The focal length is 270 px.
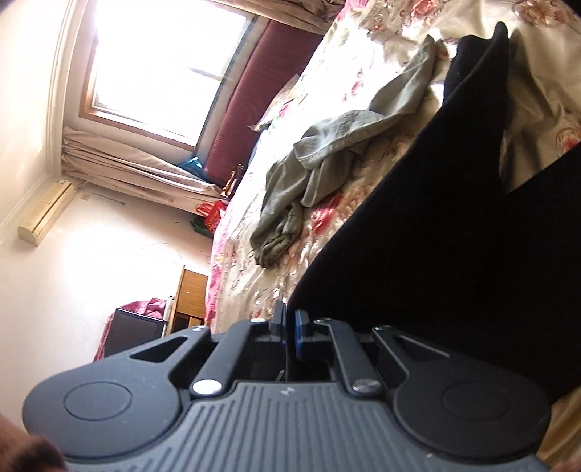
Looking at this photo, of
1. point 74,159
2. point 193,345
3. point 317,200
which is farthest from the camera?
point 74,159

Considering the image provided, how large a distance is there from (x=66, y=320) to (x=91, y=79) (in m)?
2.12

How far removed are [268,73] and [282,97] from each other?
288mm

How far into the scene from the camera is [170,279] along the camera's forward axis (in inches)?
85.97

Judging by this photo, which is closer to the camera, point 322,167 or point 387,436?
point 387,436

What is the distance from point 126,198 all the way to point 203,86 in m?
1.38

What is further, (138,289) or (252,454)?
(138,289)

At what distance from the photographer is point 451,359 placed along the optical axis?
63 mm

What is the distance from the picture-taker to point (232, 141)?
2.10 m

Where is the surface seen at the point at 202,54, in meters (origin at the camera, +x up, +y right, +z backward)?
(1.607, -0.711, -1.784)

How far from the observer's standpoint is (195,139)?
228.7cm

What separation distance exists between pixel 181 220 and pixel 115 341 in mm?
1483

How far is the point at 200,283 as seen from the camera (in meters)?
1.73

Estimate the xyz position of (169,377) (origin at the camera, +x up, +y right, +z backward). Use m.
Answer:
(-0.033, -0.030, -0.058)

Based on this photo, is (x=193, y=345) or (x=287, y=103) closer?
(x=193, y=345)

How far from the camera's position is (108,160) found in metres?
2.12

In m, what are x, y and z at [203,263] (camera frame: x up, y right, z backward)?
(-0.174, -0.778, -2.458)

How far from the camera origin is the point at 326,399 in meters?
0.05

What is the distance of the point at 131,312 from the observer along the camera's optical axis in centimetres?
169.2

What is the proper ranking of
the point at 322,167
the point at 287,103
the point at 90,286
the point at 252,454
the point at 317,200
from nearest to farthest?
the point at 252,454
the point at 322,167
the point at 317,200
the point at 287,103
the point at 90,286

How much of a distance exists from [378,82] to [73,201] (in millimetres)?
2847

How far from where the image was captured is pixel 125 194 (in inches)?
96.43

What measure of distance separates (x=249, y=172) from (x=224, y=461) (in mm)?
1301
